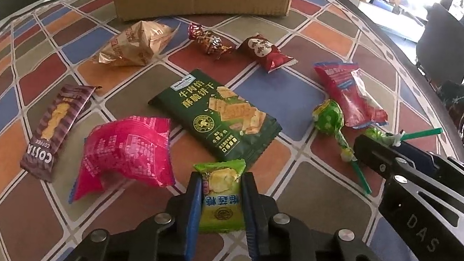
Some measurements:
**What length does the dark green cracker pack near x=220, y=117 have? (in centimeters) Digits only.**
8.1

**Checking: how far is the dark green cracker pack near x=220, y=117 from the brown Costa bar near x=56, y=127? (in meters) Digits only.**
0.133

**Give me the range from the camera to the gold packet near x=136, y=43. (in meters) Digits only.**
0.168

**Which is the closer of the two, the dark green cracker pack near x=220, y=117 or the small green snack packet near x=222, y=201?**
small green snack packet

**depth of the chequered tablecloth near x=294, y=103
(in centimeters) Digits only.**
17.1

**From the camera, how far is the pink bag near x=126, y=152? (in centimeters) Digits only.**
10.4

